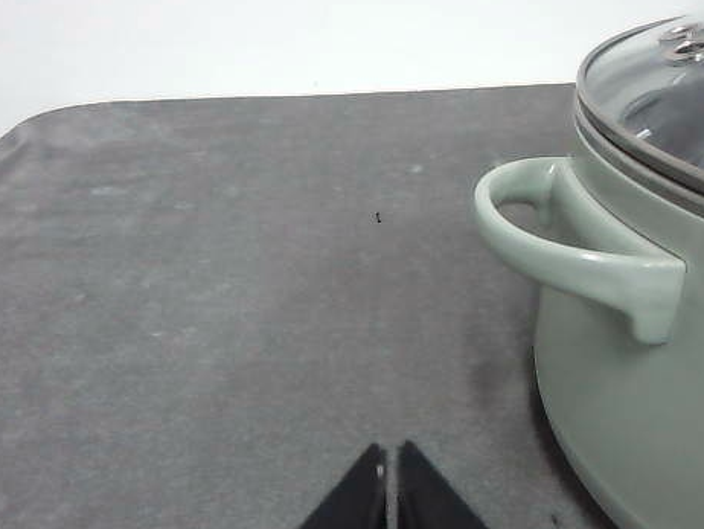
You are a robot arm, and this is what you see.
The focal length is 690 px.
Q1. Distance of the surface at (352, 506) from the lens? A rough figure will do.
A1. 10 cm

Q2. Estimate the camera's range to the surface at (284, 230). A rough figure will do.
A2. 47 cm

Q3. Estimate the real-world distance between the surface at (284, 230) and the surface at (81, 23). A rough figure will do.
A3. 39 cm

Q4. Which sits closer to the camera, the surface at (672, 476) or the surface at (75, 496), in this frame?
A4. The surface at (672, 476)

